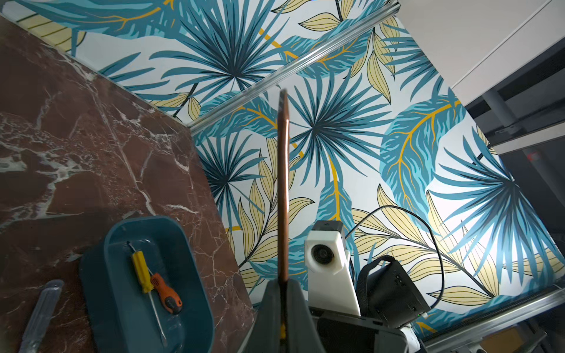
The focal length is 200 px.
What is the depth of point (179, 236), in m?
0.41
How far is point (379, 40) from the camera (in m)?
0.78
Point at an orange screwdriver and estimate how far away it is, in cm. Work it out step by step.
Location: (169, 298)
Edge pixels: (154, 274), (178, 313)
Apparent size = sqrt((178 - 154)^2 + (313 - 274)^2) = 46 px
Real size ≈ 8.2 cm
Distance = focal length * real size / apparent size = 200 * 8.2 / 46 = 35.7 cm
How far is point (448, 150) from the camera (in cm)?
67.3
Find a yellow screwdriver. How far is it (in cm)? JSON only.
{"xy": [142, 271], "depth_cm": 34.5}
